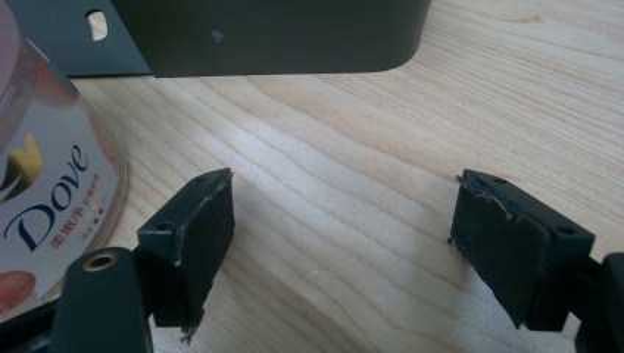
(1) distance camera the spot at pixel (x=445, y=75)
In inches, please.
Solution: 5.4 in from the camera.
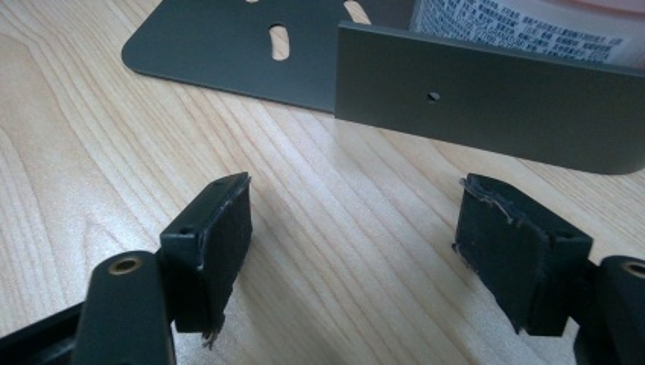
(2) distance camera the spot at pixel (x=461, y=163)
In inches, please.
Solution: 4.7 in from the camera.
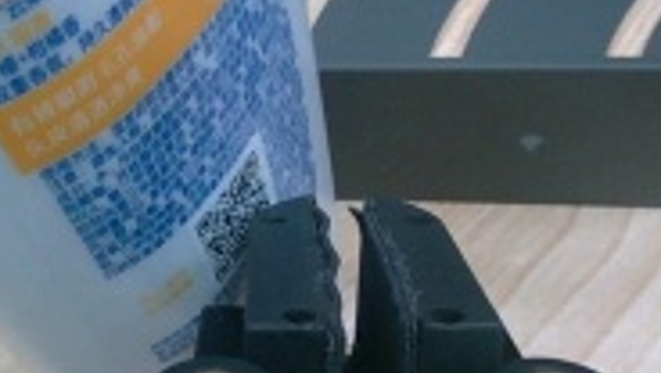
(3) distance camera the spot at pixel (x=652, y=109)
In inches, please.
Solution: 5.8 in from the camera.
